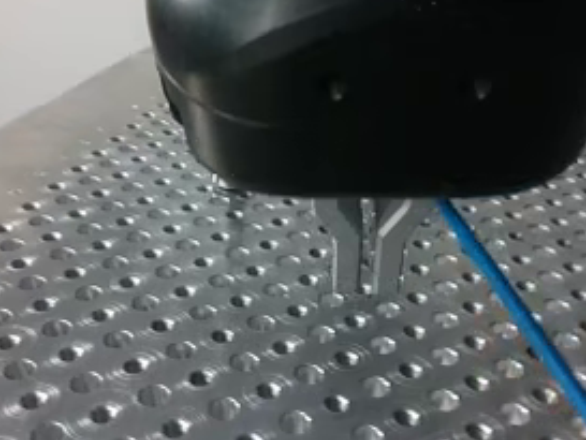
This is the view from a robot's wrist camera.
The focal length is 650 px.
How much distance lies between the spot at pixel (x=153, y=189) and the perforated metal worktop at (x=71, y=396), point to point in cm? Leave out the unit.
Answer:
13.0
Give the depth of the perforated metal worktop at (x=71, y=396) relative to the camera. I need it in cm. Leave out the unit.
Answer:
18.0
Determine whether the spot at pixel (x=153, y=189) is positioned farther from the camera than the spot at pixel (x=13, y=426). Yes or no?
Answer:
Yes.
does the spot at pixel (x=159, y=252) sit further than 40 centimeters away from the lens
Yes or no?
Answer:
No.
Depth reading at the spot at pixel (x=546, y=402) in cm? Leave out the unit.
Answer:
18.9
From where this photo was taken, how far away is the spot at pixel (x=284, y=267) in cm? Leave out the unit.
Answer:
24.5
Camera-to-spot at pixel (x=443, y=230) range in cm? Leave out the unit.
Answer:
27.9
